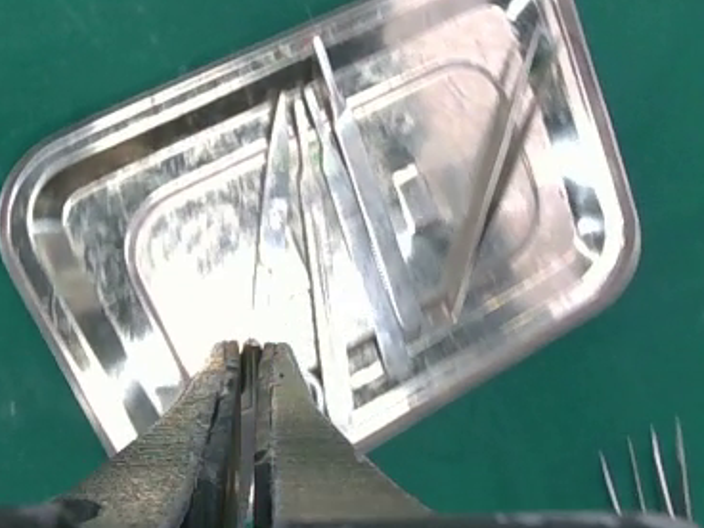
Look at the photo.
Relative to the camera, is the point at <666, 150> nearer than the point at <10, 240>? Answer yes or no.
no
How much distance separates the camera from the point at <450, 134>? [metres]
0.314
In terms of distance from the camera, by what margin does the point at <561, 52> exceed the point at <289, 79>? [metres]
0.043
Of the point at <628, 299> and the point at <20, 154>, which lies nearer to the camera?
point at <20, 154>
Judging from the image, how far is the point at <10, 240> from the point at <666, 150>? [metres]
0.291
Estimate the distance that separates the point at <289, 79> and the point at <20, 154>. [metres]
0.103
